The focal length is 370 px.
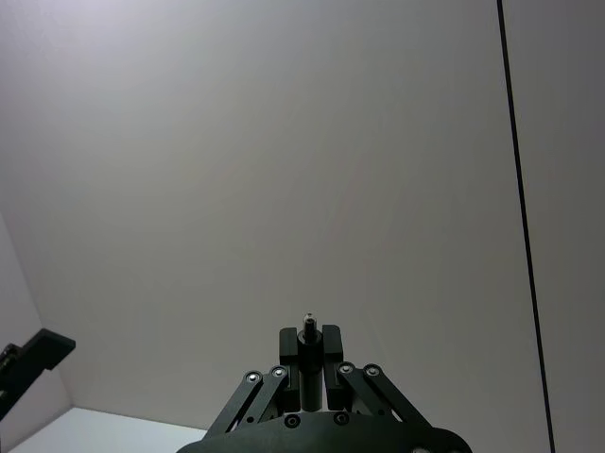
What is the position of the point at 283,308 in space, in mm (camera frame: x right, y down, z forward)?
(-25, 119, 545)

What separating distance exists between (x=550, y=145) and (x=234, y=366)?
536mm

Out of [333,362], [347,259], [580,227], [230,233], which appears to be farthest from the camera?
[230,233]

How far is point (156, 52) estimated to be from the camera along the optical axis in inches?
20.08

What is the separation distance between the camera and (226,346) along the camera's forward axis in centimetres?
61.2

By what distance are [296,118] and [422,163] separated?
160mm

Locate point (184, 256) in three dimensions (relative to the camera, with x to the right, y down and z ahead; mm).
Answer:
(-184, 47, 595)

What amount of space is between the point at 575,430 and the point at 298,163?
448 millimetres

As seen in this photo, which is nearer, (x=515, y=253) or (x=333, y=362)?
(x=333, y=362)

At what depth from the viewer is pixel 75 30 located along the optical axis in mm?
552

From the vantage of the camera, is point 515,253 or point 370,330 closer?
point 515,253

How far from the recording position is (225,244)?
0.557 m

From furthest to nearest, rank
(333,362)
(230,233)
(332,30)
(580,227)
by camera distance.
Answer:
(230,233) → (332,30) → (580,227) → (333,362)

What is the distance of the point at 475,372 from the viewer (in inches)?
17.78

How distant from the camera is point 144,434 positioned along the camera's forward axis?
28.05 inches

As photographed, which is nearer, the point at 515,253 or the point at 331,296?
the point at 515,253

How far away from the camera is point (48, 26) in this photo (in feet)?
1.869

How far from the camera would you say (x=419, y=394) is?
49.2 cm

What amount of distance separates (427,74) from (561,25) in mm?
117

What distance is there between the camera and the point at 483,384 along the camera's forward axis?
0.451 metres

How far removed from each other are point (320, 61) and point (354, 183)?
146 mm

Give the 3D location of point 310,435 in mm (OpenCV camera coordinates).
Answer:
(3, 62, 109)

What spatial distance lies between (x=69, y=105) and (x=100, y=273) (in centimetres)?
29.9
